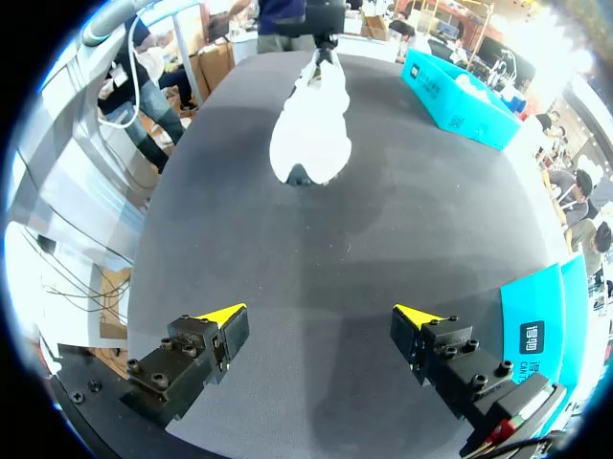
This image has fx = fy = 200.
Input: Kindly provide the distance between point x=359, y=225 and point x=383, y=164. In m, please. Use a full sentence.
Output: The vector from point x=359, y=225 to point x=383, y=164 has a length of 0.136 m.
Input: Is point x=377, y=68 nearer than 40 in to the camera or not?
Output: Yes.
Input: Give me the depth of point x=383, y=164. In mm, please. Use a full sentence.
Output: The estimated depth of point x=383, y=164 from the camera is 333 mm.
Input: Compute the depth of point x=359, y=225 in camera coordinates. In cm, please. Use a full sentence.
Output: The distance from the camera to point x=359, y=225 is 28.2 cm.
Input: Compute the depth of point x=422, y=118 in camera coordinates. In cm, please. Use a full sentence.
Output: The z-distance from the camera to point x=422, y=118 is 42.2 cm.
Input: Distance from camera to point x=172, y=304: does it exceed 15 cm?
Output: Yes.
